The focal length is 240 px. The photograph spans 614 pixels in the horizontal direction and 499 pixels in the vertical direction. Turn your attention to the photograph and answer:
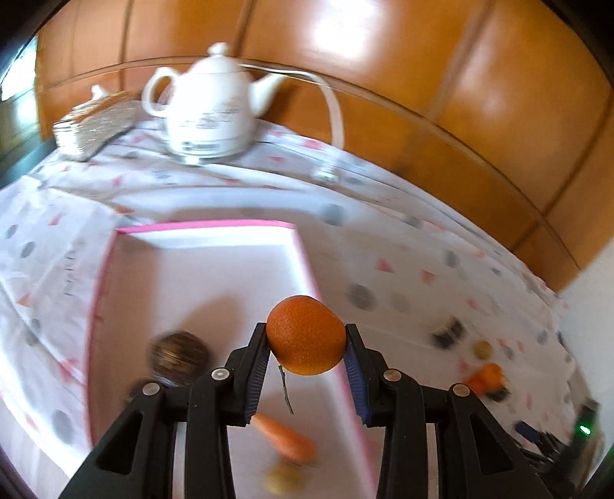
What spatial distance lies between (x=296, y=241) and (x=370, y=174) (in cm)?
27.1

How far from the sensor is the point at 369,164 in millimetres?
406

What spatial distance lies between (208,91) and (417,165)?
392 mm

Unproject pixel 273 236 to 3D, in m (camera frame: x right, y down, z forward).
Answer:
(-0.033, -0.032, 0.241)

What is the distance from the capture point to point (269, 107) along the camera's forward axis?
0.380m

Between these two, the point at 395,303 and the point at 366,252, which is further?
the point at 366,252

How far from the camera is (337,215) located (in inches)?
11.87

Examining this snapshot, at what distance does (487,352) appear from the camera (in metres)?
0.237

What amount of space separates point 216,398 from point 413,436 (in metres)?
0.060

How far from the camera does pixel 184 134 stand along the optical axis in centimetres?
27.6

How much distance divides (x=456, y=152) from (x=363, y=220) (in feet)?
0.887

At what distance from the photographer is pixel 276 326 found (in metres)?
0.106

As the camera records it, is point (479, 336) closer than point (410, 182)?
Yes

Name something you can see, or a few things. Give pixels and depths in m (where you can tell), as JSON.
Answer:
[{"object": "cord", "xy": [333, 115]}, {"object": "dark round fruit", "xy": [178, 357], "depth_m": 0.133}, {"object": "white teapot", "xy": [209, 111], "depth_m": 0.258}, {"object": "carrot", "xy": [284, 438], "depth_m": 0.129}, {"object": "woven basket", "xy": [96, 125]}, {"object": "pink-edged white tray", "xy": [199, 246], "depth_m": 0.223}]

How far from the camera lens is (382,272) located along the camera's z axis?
27.8 cm

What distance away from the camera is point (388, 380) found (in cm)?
7.2

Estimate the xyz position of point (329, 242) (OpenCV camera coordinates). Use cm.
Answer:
(2.8, -2.9, 27.9)
